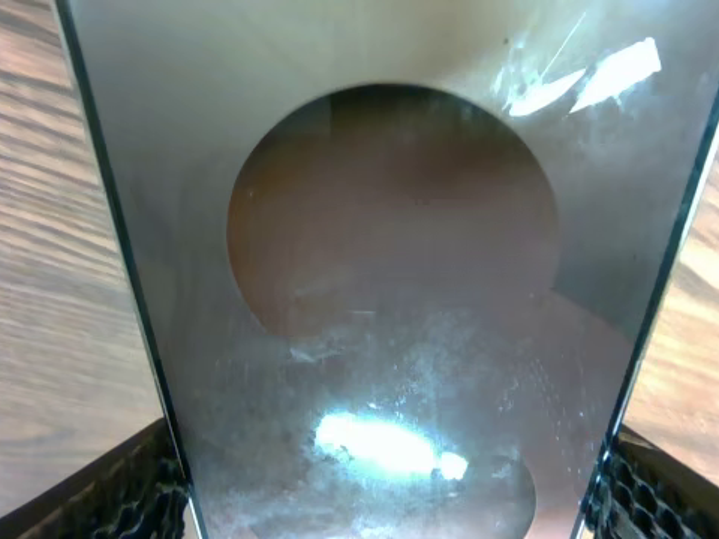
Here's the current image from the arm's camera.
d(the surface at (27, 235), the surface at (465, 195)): 129 millimetres
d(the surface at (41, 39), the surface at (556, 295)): 113 millimetres
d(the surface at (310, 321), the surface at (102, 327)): 114 millimetres
